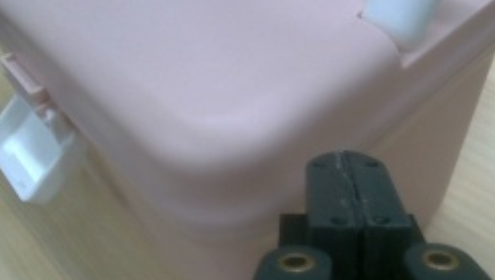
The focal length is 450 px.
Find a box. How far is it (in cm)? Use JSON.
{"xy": [198, 56], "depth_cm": 12.1}
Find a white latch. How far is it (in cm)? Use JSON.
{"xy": [33, 143], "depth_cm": 16.9}
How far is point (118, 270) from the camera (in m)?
0.252
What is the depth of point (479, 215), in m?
0.267
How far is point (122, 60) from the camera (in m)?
0.126
